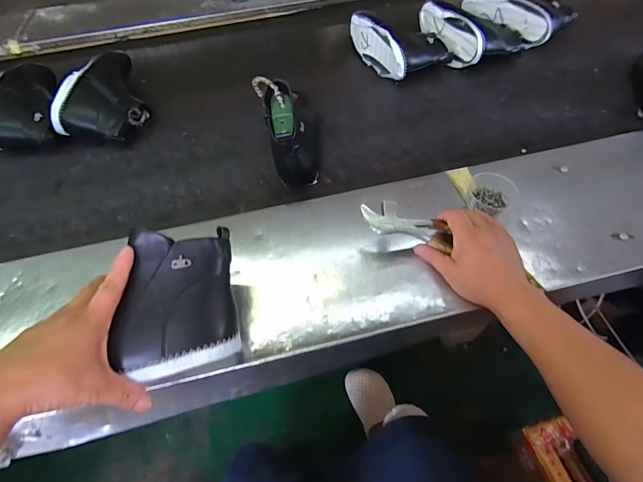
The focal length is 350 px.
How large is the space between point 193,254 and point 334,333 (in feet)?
0.614

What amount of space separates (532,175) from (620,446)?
1.229 ft

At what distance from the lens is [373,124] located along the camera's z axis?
689mm

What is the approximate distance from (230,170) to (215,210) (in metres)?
0.098

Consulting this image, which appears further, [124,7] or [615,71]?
[124,7]

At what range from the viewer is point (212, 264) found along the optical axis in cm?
39.4

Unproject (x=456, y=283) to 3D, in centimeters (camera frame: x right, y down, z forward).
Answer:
(16.6, 5.2, 42.9)

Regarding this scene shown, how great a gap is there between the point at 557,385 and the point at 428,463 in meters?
0.251

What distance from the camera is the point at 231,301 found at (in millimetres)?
400

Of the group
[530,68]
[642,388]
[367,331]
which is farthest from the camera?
[530,68]

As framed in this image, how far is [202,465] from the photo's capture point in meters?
0.979

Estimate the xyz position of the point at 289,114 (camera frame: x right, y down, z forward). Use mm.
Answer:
(-50, -195, 538)

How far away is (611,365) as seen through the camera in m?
0.319

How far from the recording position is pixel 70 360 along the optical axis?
1.004 ft

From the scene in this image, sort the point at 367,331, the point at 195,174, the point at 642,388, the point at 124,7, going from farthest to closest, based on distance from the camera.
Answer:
1. the point at 124,7
2. the point at 195,174
3. the point at 367,331
4. the point at 642,388

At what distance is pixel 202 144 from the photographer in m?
0.690

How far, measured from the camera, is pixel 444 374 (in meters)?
1.137

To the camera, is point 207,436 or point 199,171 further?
point 207,436

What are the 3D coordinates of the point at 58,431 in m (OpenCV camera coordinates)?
(-0.296, 0.214, 0.398)

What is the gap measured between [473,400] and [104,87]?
127.2 centimetres

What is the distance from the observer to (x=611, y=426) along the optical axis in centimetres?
29.6

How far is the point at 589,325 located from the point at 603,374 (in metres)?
0.659

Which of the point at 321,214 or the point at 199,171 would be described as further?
the point at 199,171
